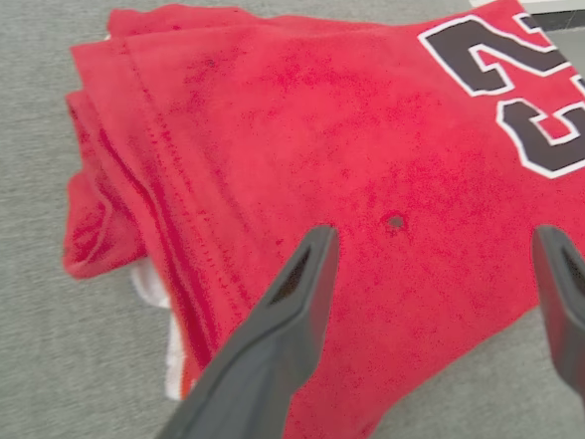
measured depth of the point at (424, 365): 0.171 m.
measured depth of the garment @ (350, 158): 0.192 m.
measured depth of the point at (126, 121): 0.184 m.
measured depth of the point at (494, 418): 0.174 m.
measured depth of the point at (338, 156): 0.192 m.
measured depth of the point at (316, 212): 0.184 m.
